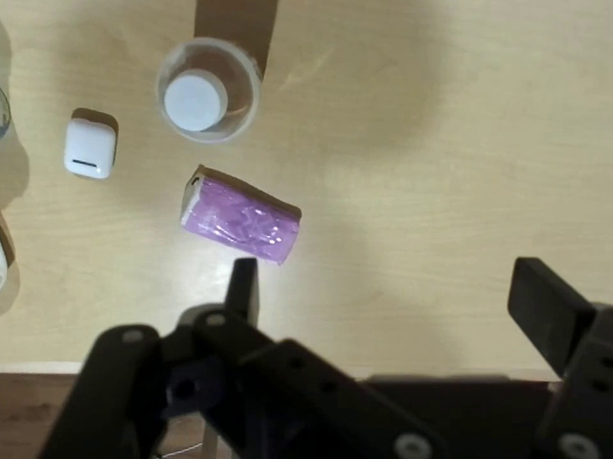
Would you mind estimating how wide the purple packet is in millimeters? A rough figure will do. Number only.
66
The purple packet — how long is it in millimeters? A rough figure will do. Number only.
122
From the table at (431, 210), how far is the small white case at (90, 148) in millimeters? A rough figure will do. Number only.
347
